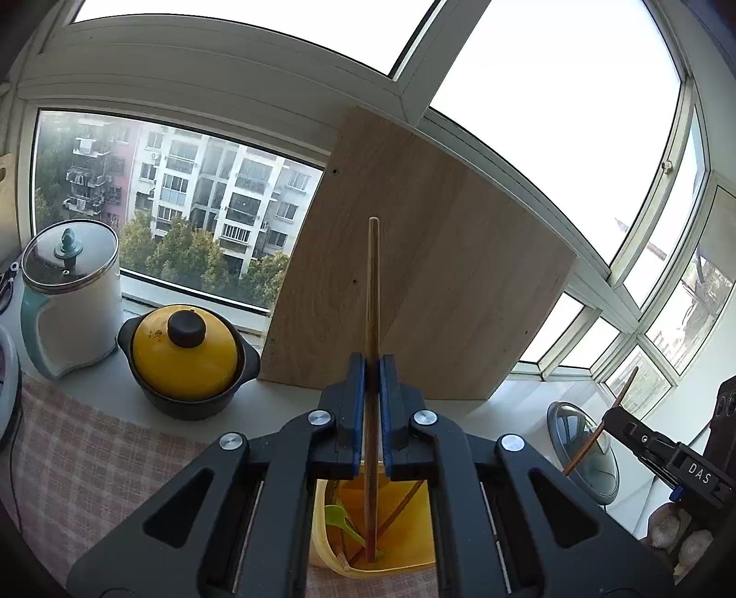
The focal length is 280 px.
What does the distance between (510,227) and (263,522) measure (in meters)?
0.47

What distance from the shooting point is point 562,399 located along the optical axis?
84.0cm

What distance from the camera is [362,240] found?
354 millimetres

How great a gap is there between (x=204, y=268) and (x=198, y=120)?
0.871ft

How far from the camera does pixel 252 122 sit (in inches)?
10.73

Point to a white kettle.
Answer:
(69, 304)

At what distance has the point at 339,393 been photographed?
0.10m

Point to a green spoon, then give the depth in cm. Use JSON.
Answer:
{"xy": [338, 518], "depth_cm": 19.7}

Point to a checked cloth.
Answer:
[92, 465]

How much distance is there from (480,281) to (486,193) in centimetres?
14.5

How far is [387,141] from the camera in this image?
30.1 centimetres

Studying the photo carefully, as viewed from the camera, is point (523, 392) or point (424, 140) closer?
point (424, 140)

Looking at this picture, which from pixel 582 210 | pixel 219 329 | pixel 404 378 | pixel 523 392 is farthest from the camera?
pixel 523 392

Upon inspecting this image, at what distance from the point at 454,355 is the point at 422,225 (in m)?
0.27

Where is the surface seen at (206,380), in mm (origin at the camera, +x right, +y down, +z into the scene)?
(-191, 105, 280)

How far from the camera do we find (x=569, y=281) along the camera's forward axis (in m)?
0.58

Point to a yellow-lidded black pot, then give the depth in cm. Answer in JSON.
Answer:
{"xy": [186, 359], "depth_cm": 27.3}

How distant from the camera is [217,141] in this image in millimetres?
328

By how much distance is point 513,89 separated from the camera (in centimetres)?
36.6

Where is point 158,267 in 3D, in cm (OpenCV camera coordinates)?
(-38.9, -4.2, 41.5)

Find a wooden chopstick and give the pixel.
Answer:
(371, 285)

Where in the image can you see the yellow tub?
[405, 548]

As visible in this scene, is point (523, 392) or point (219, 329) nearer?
point (219, 329)
